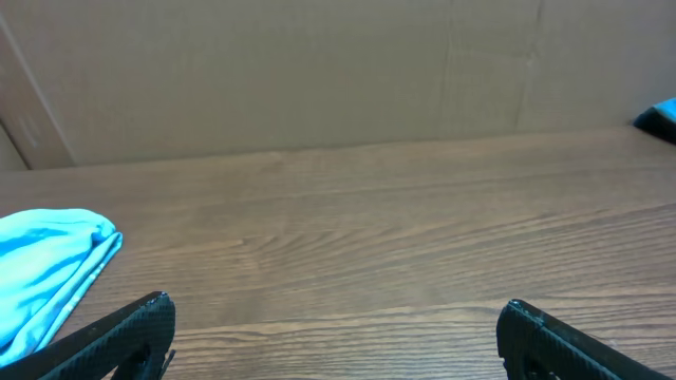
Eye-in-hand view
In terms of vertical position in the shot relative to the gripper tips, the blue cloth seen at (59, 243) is further up.
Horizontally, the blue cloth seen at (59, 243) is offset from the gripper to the left.
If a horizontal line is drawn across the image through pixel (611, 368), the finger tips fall above it.
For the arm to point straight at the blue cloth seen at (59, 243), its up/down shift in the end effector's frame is 13.1 centimeters down.
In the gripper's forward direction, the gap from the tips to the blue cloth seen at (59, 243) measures 22.1 centimeters.
